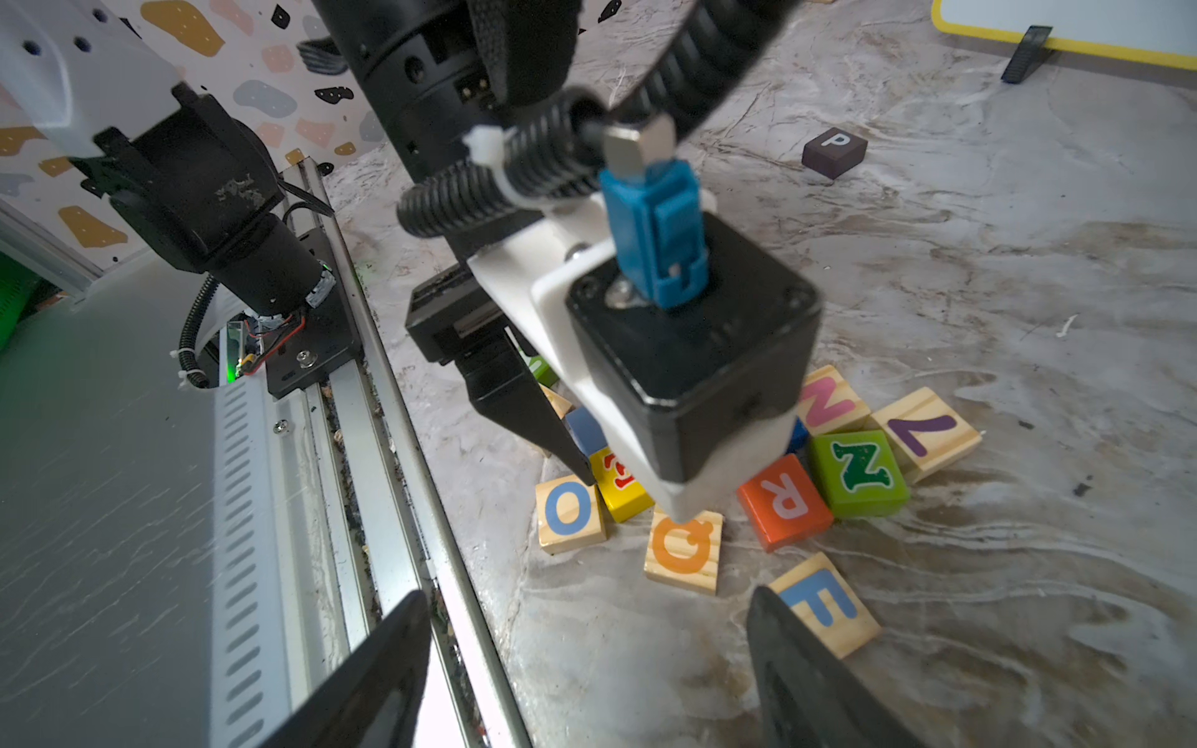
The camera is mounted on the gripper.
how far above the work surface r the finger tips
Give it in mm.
100 millimeters
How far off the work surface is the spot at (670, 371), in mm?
156 millimeters
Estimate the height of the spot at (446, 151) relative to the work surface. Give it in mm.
154 millimeters
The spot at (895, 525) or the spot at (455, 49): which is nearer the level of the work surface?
The spot at (895, 525)
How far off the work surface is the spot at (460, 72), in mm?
168 millimeters
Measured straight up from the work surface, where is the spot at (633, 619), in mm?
0 millimeters
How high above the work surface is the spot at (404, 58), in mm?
174 millimeters
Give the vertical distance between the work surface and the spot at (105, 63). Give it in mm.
175 millimeters
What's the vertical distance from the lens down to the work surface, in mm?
204 millimeters
